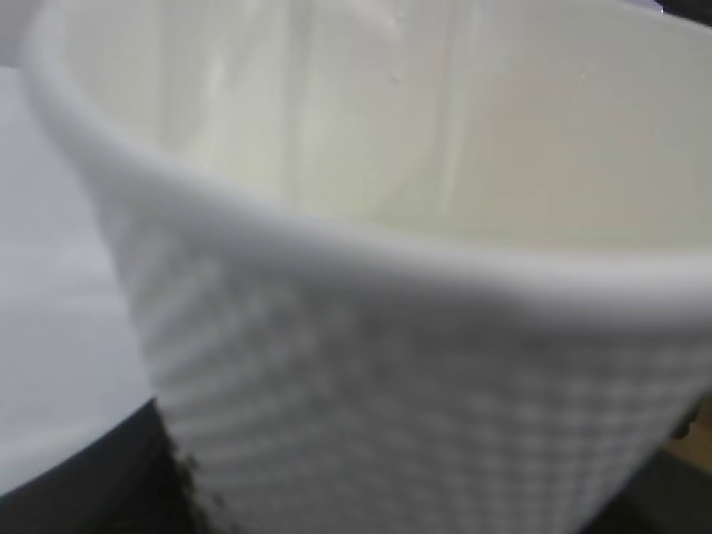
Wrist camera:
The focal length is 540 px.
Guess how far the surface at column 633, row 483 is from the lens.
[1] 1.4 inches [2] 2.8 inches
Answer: 2
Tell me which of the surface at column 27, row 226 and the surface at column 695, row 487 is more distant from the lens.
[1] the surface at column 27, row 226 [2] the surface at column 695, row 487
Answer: 1
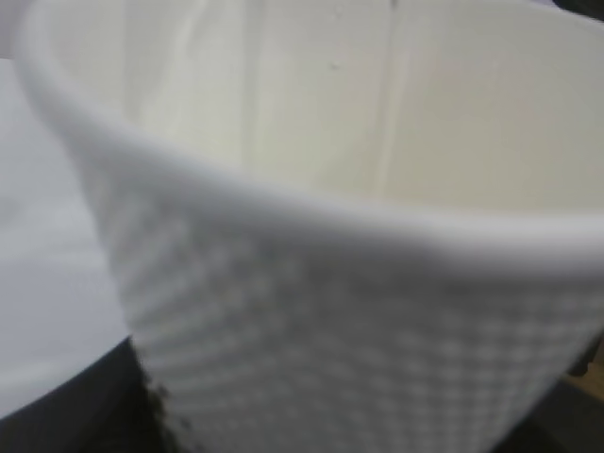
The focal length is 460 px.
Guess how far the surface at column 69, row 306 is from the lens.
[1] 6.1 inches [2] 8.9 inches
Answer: 2
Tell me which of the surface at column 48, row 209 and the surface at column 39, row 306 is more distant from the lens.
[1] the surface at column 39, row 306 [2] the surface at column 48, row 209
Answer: 2
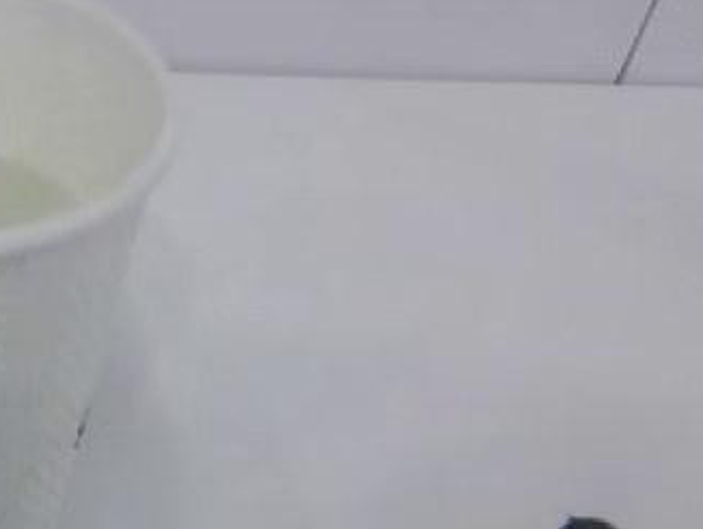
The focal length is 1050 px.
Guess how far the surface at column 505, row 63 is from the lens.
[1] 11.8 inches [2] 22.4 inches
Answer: 2
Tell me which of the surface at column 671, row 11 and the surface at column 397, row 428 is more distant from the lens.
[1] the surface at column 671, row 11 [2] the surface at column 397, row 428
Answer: 1
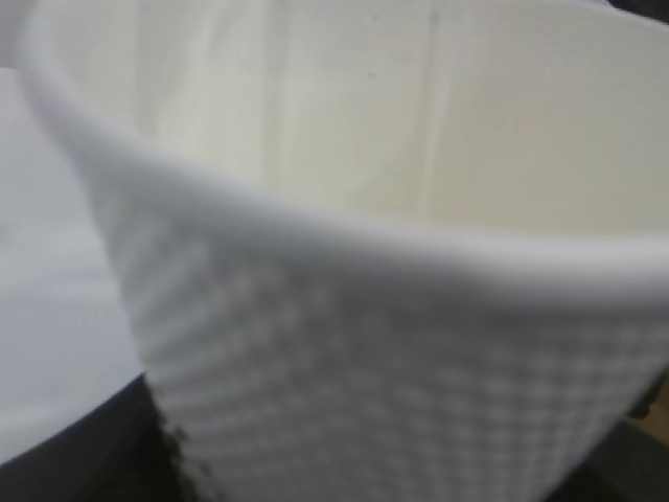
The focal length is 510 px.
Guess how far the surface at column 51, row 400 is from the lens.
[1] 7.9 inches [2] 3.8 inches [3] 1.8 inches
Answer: 1
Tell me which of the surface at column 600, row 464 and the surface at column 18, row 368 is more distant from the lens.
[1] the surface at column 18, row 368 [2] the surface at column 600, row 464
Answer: 1
